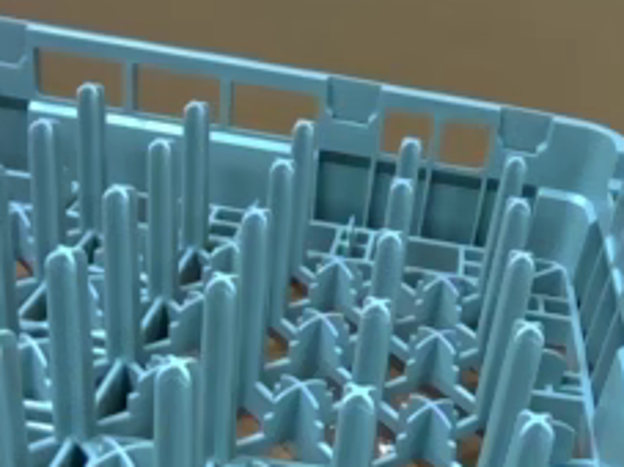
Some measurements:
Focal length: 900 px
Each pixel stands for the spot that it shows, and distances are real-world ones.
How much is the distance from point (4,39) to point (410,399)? around 303 millimeters
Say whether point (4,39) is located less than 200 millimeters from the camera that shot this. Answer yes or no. no
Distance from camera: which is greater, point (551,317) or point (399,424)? point (551,317)
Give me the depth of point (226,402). around 324 millimeters
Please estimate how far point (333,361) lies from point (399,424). around 49 millimeters
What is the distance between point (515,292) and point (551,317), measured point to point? around 107 millimeters
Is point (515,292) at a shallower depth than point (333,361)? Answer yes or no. yes
